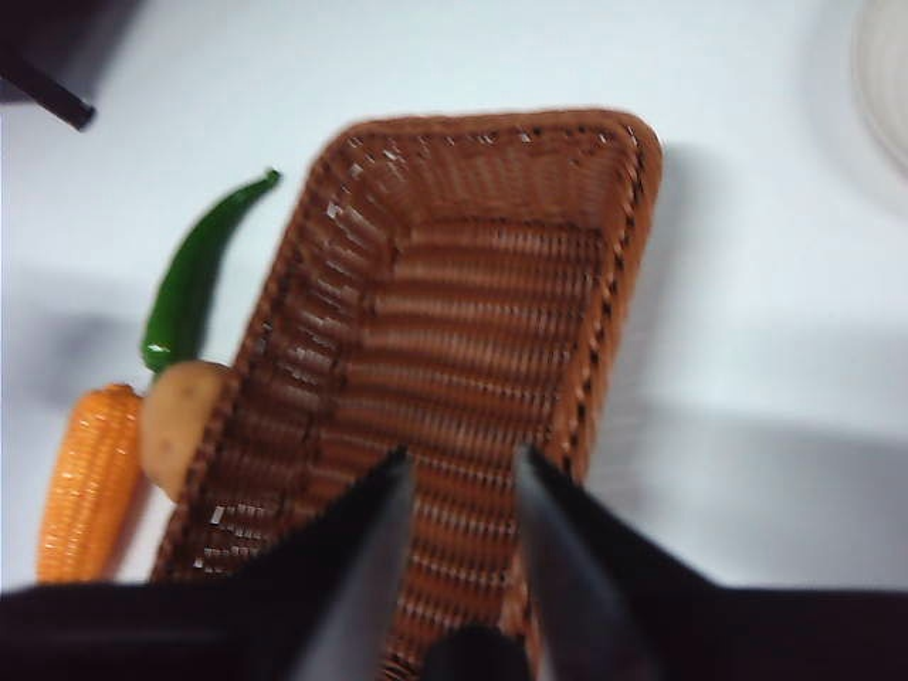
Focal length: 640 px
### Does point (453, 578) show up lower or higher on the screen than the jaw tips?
lower

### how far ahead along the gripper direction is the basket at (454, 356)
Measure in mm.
217

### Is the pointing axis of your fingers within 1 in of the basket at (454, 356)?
nope

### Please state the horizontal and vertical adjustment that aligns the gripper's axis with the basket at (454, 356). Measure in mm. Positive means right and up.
(-6, -63)

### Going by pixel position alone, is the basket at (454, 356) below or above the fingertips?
above

